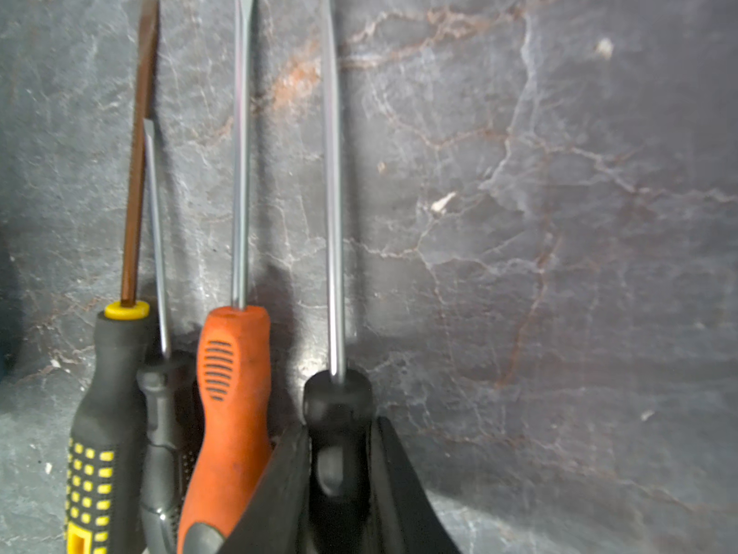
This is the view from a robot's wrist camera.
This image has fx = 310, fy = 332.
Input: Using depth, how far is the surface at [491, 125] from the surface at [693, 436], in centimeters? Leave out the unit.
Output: 8.9
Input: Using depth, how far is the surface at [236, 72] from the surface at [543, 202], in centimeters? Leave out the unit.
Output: 9.4
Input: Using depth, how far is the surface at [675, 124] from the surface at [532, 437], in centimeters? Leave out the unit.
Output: 8.0
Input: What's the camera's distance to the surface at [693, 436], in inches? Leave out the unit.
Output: 3.5
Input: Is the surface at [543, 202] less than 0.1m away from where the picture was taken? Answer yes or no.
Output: yes
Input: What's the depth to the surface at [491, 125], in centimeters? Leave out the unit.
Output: 8.4
